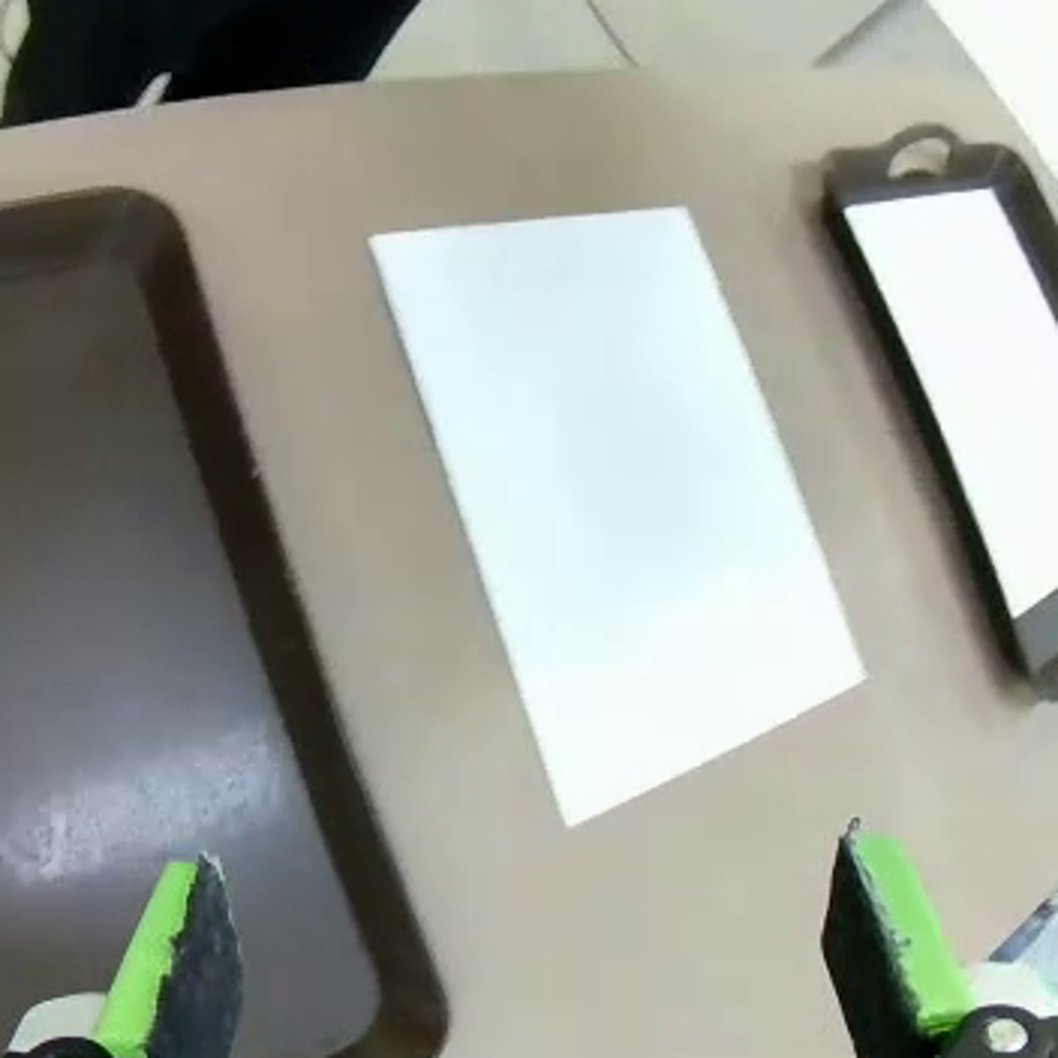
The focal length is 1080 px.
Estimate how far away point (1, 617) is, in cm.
39.2
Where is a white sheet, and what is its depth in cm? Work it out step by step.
Location: (665, 602)
Edge pixels: (534, 220), (716, 755)
Size in pixels = sqrt((716 - 534)^2 + (755 - 220)^2) = 565 px
True size: about 29.8 cm
Distance from the camera = focal length * true size / size in pixels = 1080 * 29.8 / 565 = 57.0 cm
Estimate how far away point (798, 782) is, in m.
0.558
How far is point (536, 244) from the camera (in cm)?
56.5
